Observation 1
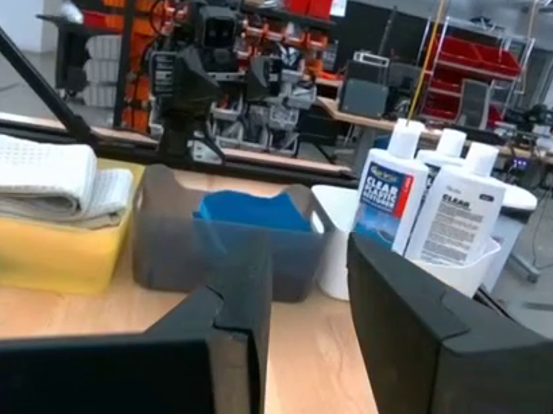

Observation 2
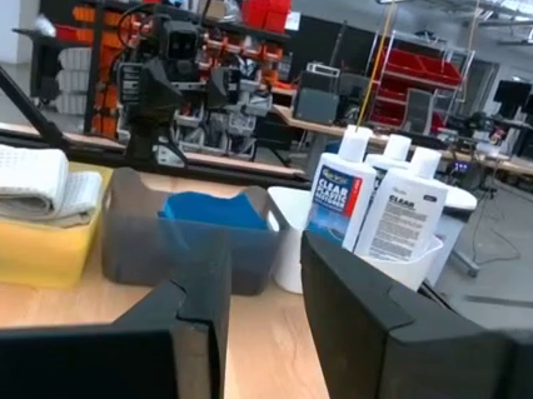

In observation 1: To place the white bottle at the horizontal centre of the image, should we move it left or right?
Left.

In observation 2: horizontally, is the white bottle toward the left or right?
Right.

